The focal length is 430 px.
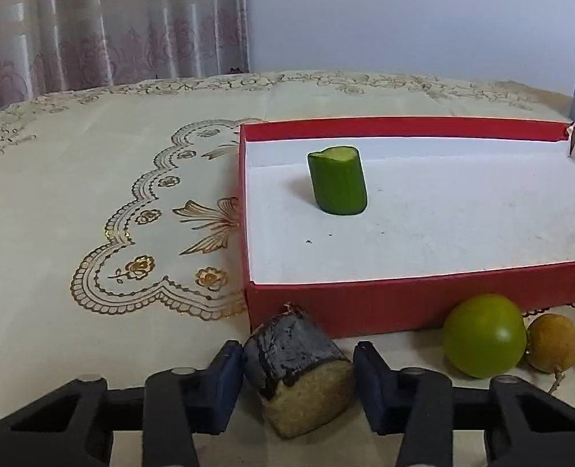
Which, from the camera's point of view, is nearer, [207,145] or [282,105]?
[207,145]

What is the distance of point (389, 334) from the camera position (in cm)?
18.2

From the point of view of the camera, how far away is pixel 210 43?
3.980 feet

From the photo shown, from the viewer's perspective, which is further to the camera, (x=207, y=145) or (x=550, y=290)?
(x=207, y=145)

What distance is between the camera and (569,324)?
0.499ft

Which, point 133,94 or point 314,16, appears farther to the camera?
point 314,16

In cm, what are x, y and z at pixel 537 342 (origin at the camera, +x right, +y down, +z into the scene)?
(10.6, 4.6, 15.4)

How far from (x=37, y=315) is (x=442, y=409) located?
202 millimetres

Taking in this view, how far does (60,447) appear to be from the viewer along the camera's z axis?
62 millimetres

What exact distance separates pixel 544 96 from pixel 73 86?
96.5cm

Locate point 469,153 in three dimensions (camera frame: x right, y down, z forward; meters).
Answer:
(0.154, -0.069, 0.336)

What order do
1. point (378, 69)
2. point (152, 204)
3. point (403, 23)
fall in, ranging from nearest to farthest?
point (152, 204), point (403, 23), point (378, 69)

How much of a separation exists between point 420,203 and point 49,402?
0.247m

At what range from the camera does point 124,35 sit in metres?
0.886

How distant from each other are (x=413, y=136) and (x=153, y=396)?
0.981 ft

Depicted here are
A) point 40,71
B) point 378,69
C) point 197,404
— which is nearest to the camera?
point 197,404

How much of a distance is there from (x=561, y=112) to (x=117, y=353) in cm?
61.1

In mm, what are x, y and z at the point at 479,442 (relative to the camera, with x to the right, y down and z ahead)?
(67, 73, 126)

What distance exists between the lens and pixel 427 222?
25.5cm

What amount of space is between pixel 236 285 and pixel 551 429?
16.6cm

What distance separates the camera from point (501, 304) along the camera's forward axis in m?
0.155

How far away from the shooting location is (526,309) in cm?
18.5

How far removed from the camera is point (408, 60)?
1.134 meters
